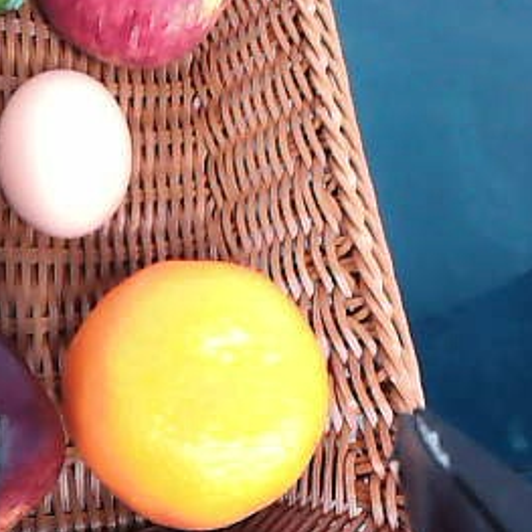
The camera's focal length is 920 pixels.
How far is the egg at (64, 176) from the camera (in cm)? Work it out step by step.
Actual span ≈ 5.6 cm
Edge pixels: (64, 69), (64, 237)
Span in the image = 237 - 69 = 168 px
Distance from the camera = focal length · actual span / span in the image = 920 · 5.6 / 168 = 30.7 cm
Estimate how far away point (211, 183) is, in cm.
34.3
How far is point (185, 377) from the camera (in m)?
0.248
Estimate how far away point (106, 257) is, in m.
0.318
